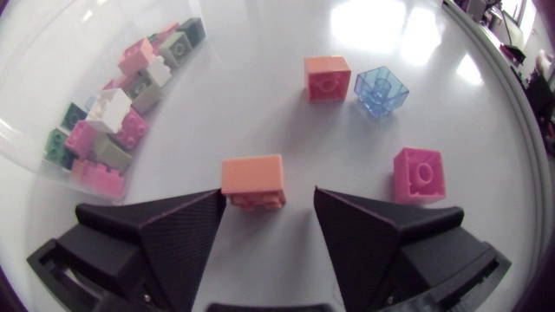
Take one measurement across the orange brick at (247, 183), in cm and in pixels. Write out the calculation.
True span ≈ 3.0 cm
Edges: (221, 186), (283, 181)
Span in the image = √((283 − 221)² + (186 − 181)²) = 62 px
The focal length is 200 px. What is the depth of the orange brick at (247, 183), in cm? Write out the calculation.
Distance = focal length × true span / span in the image = 200 × 3.0 / 62 = 9.7 cm
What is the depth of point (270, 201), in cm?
9.3
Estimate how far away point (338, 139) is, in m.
0.13
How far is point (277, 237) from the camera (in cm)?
10.8
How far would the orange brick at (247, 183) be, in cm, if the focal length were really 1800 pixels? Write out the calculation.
Distance = focal length × true span / span in the image = 1800 × 3.0 / 62 = 87.1 cm
